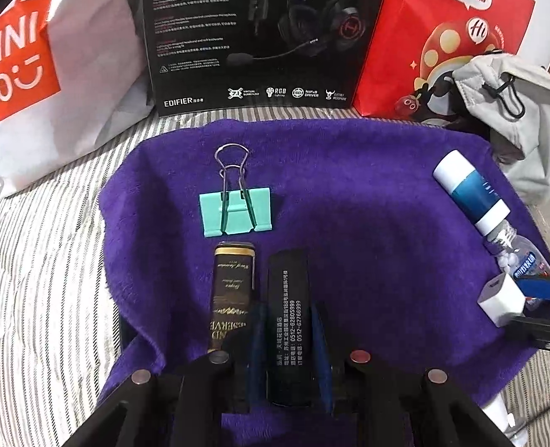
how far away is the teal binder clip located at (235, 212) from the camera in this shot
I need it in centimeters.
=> 14.8cm.
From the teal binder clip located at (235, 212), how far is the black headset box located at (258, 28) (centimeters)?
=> 16.6cm.
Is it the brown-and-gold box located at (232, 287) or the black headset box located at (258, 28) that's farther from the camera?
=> The black headset box.
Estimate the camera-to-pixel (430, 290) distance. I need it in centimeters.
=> 14.3cm.
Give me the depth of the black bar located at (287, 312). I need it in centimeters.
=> 11.3cm.
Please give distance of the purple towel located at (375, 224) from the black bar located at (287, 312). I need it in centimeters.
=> 9.3cm.
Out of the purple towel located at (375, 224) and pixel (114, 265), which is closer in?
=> Pixel (114, 265).
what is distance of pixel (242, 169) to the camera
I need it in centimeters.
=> 17.6cm.
